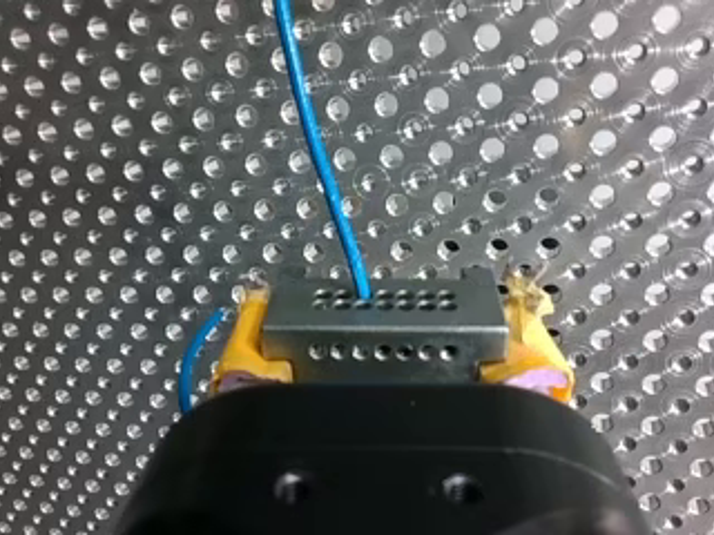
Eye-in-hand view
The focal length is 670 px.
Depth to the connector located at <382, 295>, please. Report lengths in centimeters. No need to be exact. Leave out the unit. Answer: 13
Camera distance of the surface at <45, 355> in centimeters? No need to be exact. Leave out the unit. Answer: 37
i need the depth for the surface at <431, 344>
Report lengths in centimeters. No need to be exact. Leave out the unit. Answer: 12
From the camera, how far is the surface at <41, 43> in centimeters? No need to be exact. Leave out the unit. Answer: 30
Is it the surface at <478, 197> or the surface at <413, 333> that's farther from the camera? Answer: surface at <478, 197>
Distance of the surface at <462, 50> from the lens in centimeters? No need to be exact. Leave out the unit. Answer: 25
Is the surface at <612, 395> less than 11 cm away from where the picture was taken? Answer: No.
